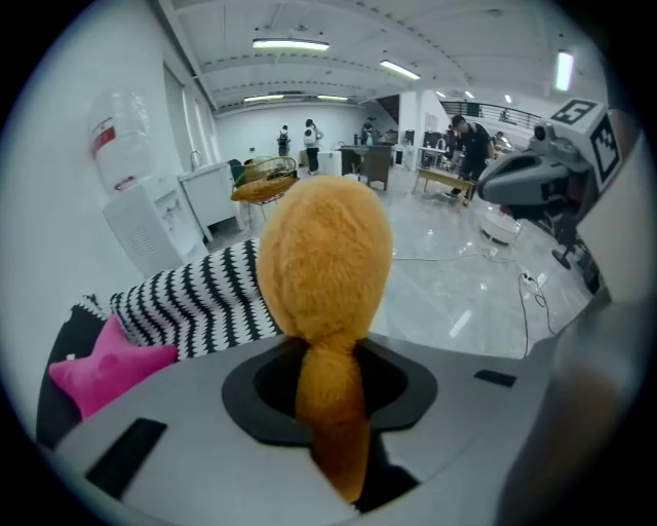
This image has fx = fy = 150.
the spot at pixel (224, 200) depth (m) ... 1.41
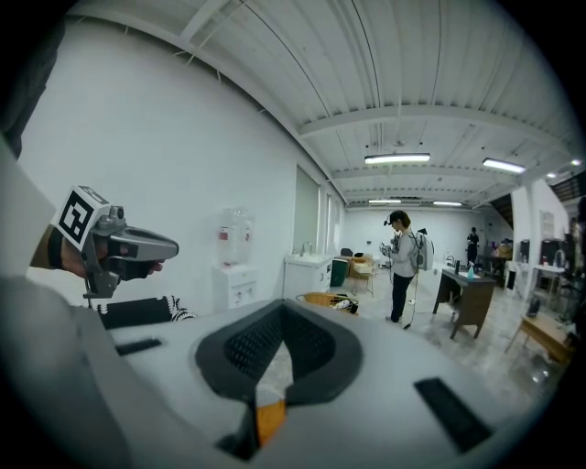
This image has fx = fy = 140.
the spot at pixel (284, 228) depth (m) ... 1.94
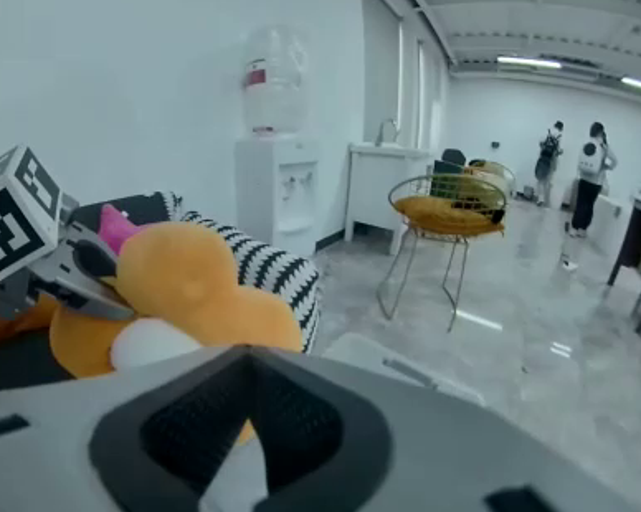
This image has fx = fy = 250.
the spot at pixel (436, 94) depth (m) ... 3.81
